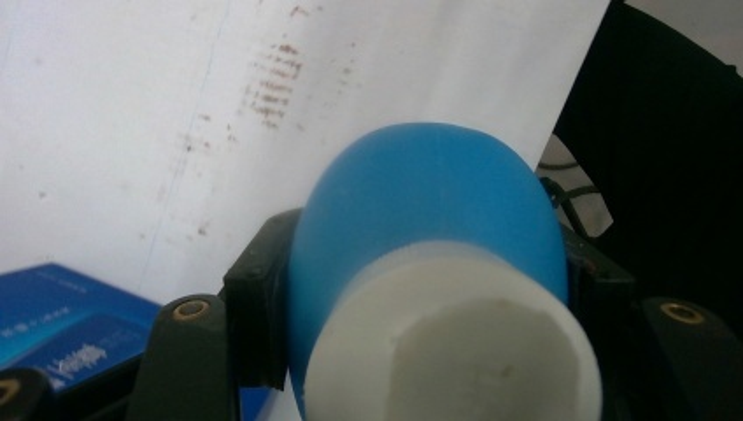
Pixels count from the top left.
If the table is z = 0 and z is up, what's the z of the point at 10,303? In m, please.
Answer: Approx. 0.076 m.
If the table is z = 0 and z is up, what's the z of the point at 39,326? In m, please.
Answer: Approx. 0.089 m.
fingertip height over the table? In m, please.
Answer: Approx. 0.227 m.
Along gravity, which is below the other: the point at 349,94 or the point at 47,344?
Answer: The point at 349,94.
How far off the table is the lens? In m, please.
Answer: Approx. 0.339 m.
